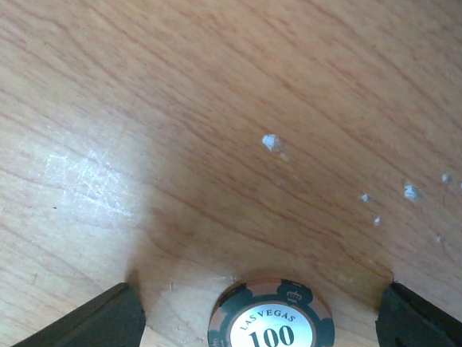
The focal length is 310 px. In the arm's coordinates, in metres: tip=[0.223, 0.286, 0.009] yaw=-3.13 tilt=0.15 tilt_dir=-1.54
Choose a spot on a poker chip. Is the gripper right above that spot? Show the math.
Poker chip: pixel (272, 329)
Going straight down, the gripper lands at: (258, 300)
Offset right in the image ≈ 0.005 m
Offset up in the image ≈ -0.009 m
Image right, in the arm's axes = (cos(yaw), sin(yaw)) = (cos(-3.13), sin(-3.13)) = (-1.000, -0.012)
Image up, in the arm's axes = (-sin(yaw), cos(yaw)) = (0.012, -1.000)
Move = offset right · image right + offset up · image up = 0.005 · (-1.000, -0.012) + (-0.009) · (0.012, -1.000) = (-0.005, 0.009) m
Goal = tip + move = (0.223, 0.286) + (-0.005, 0.009) = (0.218, 0.295) m
Length of the move = √((-0.005)² + 0.009²) = 0.010 m
Lined up (within 0.02 m)? 0.010 < 0.02, so yes
